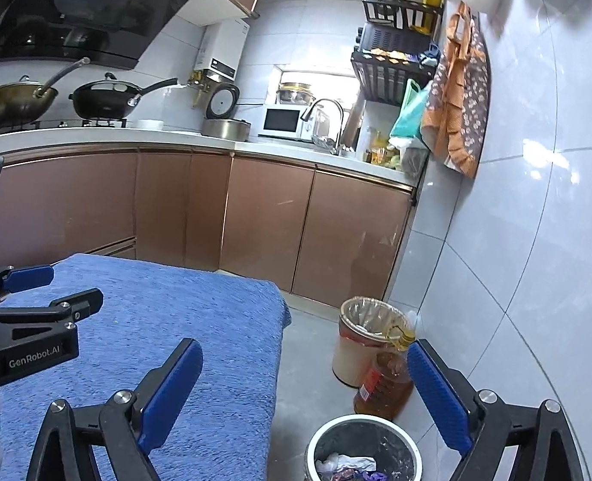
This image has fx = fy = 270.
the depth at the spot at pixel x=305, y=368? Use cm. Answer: Close to 95.4 cm.
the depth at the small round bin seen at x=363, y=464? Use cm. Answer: Close to 44.2 cm.
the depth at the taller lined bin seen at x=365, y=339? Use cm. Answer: Close to 79.4 cm.
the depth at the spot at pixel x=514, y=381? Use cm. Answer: Close to 24.3 cm.
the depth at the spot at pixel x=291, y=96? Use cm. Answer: Close to 168.4 cm.
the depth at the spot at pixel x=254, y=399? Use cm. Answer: Close to 28.1 cm.
